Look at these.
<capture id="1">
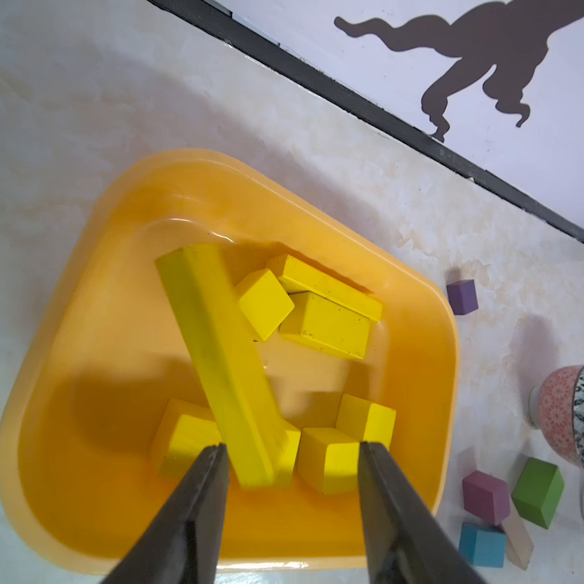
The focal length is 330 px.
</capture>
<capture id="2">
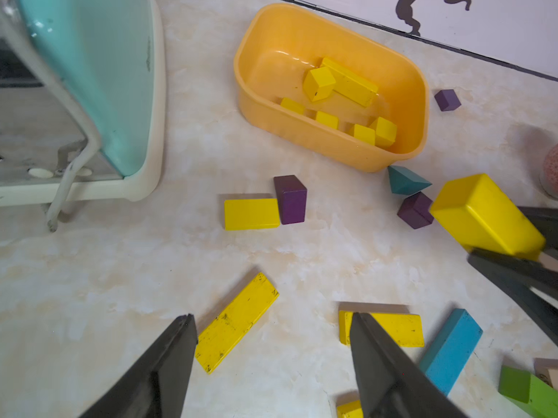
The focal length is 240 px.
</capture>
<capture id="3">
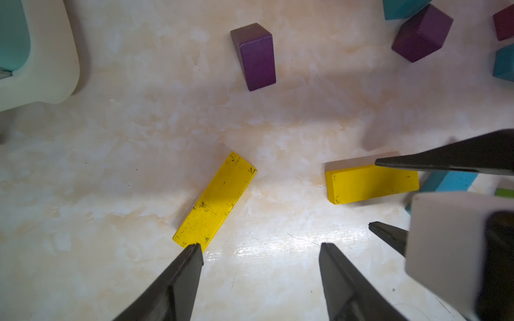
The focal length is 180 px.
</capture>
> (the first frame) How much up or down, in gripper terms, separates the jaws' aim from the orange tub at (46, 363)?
Up by 1.2 centimeters.
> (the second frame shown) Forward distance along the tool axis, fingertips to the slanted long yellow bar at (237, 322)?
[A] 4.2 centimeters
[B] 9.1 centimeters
B
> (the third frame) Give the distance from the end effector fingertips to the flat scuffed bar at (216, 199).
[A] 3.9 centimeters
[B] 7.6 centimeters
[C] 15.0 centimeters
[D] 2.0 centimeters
B
